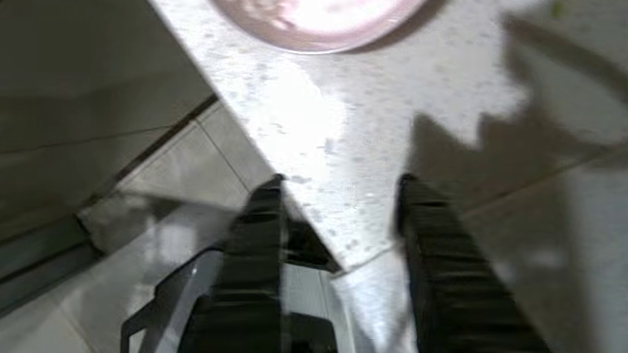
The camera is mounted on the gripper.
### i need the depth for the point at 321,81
11.2 inches

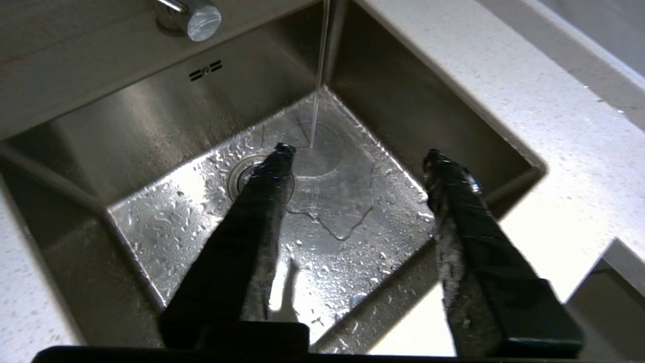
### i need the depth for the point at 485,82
18.8 inches

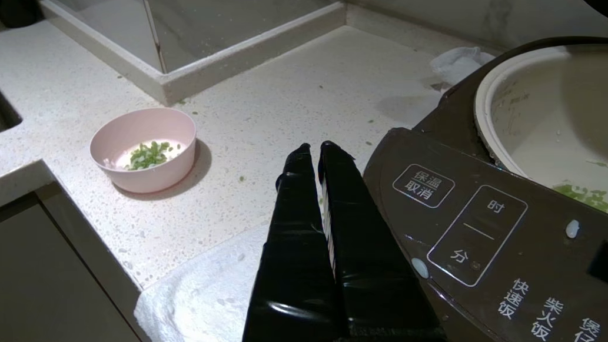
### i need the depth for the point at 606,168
13.6 inches

